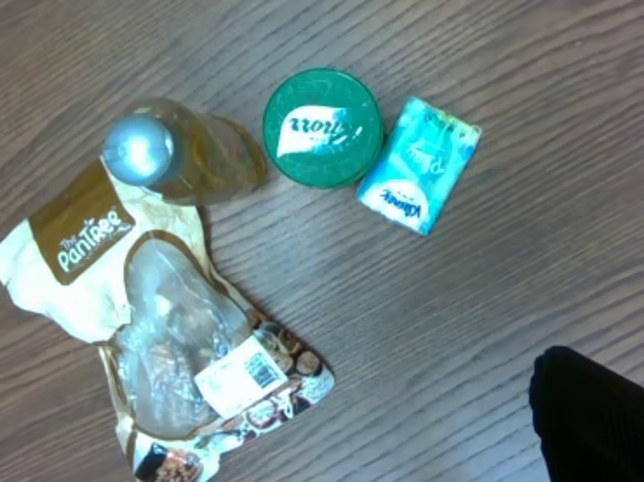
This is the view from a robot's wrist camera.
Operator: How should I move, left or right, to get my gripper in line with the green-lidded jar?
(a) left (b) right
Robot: (b)
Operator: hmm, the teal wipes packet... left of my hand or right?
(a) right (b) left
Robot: (a)
